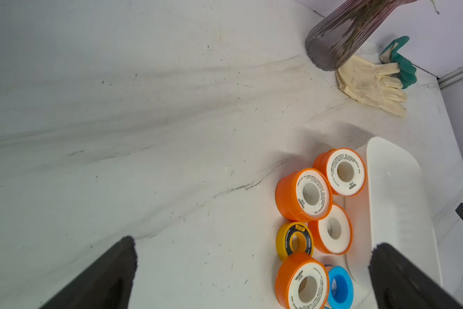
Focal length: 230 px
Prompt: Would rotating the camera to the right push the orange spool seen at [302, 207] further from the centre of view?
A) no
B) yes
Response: A)

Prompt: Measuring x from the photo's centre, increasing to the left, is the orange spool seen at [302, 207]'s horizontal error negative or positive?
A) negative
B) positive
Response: A)

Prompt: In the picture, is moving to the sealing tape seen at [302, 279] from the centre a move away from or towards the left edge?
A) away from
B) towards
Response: A)

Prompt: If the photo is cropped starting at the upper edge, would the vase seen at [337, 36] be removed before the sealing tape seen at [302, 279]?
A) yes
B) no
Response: A)

